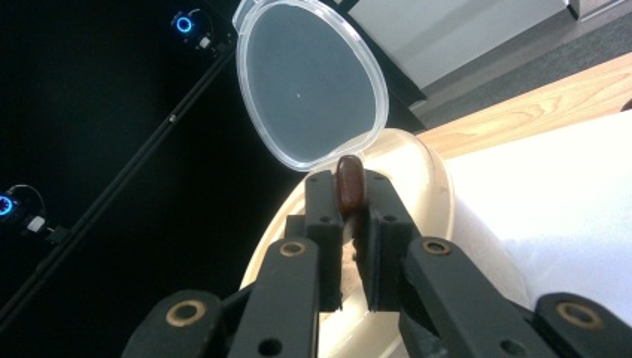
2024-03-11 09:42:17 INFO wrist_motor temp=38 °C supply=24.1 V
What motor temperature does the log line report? 38 °C
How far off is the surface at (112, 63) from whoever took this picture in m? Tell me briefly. About 1.17 metres.
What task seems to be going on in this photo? Moving a brown-ended object with a gripper
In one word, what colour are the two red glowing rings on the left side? Blue
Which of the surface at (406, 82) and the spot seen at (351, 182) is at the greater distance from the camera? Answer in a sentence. The farther one is the surface at (406, 82).
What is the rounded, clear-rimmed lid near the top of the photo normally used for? It is used to cover a container and keep what's inside from spilling or getting dirty.
